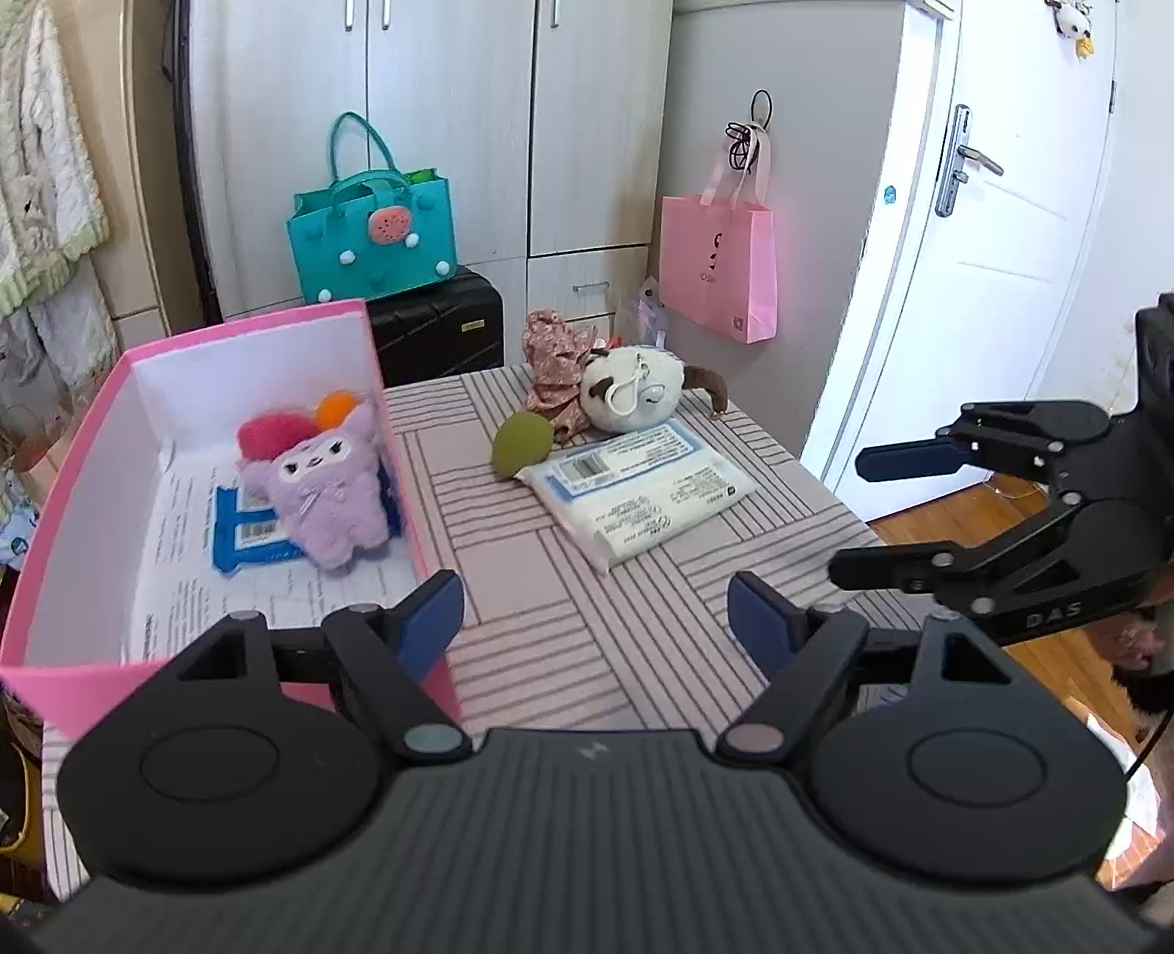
in camera coordinates (x forward, y left, z up), what is the position of the green ball? use cm. -> (38.5, 4.8, 0.7)
In the camera's frame, with x forward, y left, z up, what is the (x, y, z) position of the purple plush doll in cm? -> (29.8, 15.9, -2.0)
